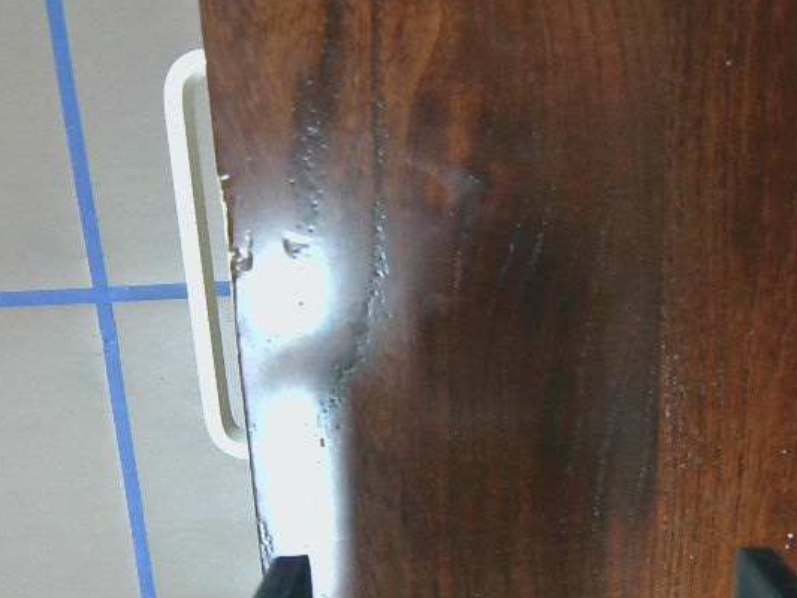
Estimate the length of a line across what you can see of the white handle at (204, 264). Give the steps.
True span ≈ 16.2 cm
Edges: (181, 57), (225, 451)
Apparent span = sqrt((225 - 181)^2 + (451 - 57)^2) = 396 px
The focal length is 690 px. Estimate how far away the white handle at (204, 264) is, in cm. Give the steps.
Depth = focal length * true span / apparent span = 690 * 16.2 / 396 = 28.2 cm
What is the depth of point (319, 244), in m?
0.233
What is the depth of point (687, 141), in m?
0.226
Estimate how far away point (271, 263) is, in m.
0.235
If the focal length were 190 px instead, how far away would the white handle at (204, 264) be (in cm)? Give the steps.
Depth = focal length * true span / apparent span = 190 * 16.2 / 396 = 7.8 cm
